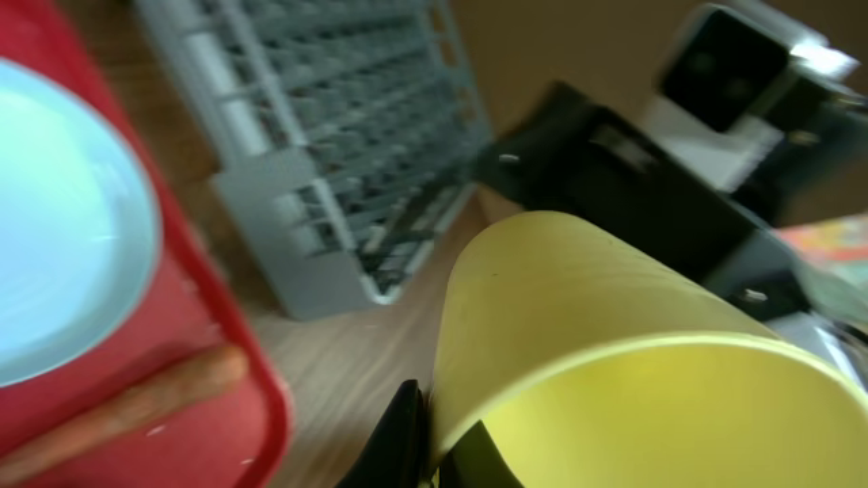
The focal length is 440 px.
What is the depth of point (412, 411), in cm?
7.7
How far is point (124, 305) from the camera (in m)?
0.286
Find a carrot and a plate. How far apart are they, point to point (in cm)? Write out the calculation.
Carrot: pixel (200, 378), depth ≈ 30.7 cm
Plate: pixel (79, 216), depth ≈ 28.6 cm
Offset across the image ≈ 13.2 cm
Depth offset = 30.7 - 28.6 = 2.1 cm
Straight-line distance = √(offset across the image² + depth offset²) = √(13.2² + 2.1²) = 13.4 cm
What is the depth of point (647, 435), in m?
0.114
